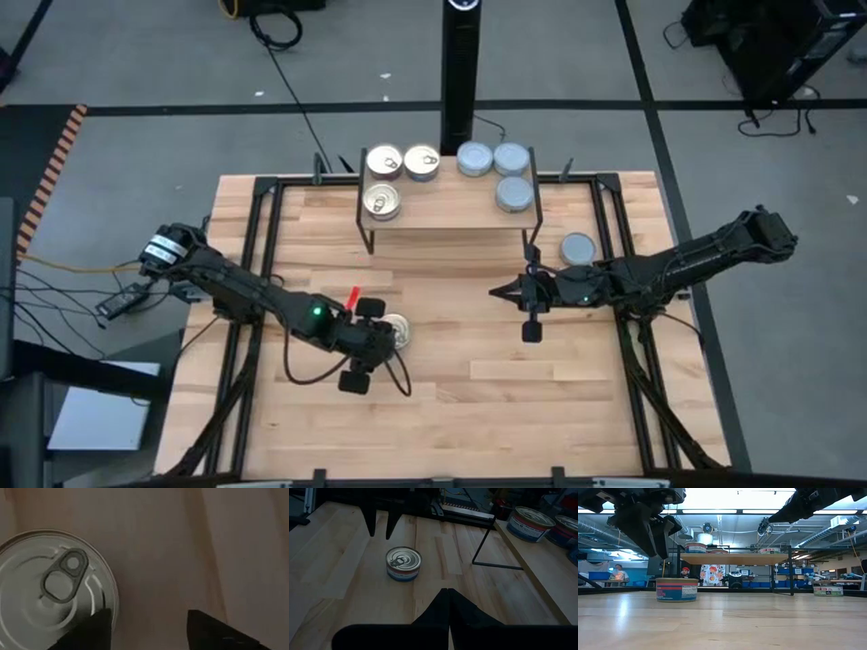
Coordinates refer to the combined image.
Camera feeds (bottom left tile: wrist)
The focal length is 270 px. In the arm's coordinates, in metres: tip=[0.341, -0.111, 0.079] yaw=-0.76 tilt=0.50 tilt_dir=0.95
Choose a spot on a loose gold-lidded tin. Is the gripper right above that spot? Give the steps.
Loose gold-lidded tin: at (45, 611)
Spot straight below the gripper: (151, 620)
Error right in the image: about -0.063 m
Error up in the image: about 0.005 m
Image right, in the arm's axes = (cos(yaw), sin(yaw)) = (cos(-0.76), sin(-0.76)) = (0.725, -0.689)
Image up, in the arm's axes = (-sin(yaw), cos(yaw)) = (0.689, 0.725)
Move = error right * image right + error up * image up = -0.063 * (0.725, -0.689) + 0.005 * (0.689, 0.725) = (-0.042, 0.047) m
Goal = tip + move = (0.341, -0.111) + (-0.042, 0.047) = (0.299, -0.064) m
Distance to move = sqrt((-0.042)^2 + 0.047^2) = 0.063 m
Lined up (within 0.02 m)? 0.063 >= 0.02, so no
